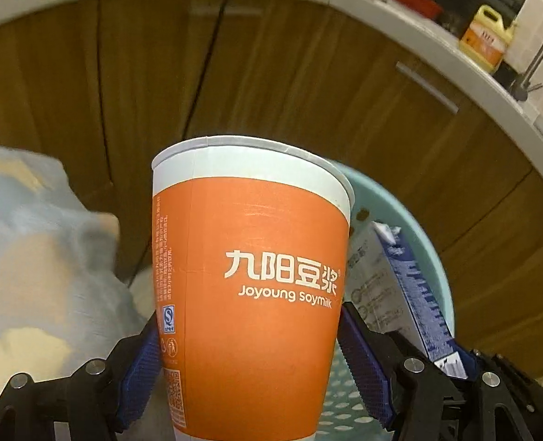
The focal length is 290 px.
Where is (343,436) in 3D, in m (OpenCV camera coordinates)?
(0.052, 0.144, 0.148)

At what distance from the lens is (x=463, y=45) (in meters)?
0.641

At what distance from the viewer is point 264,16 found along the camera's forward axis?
413 millimetres

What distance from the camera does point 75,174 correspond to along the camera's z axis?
375 mm

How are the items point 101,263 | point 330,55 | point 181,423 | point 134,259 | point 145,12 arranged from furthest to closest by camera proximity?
point 134,259
point 330,55
point 145,12
point 101,263
point 181,423

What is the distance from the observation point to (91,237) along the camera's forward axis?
0.145 meters

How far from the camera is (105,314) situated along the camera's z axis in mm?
113

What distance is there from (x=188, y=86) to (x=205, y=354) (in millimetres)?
458

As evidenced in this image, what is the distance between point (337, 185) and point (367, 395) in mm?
75

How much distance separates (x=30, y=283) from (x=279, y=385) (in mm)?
114

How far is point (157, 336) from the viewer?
0.301 feet

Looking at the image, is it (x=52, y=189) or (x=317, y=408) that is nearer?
(x=317, y=408)

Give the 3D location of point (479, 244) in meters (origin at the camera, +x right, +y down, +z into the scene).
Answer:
(0.435, 0.042, 0.480)

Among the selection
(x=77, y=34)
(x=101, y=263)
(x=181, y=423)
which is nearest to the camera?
(x=181, y=423)

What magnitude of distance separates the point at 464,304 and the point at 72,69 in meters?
0.862

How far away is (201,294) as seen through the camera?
0.083 meters

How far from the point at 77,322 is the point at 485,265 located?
669 millimetres

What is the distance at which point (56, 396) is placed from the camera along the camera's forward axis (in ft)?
0.178

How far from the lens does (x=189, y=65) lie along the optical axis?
397 mm

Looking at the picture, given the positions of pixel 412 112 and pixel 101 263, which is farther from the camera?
pixel 412 112

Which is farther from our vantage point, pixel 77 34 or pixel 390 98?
pixel 390 98

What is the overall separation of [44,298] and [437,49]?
58.3 cm

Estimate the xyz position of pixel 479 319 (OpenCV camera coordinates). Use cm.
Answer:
(51.4, 23.0, 53.3)
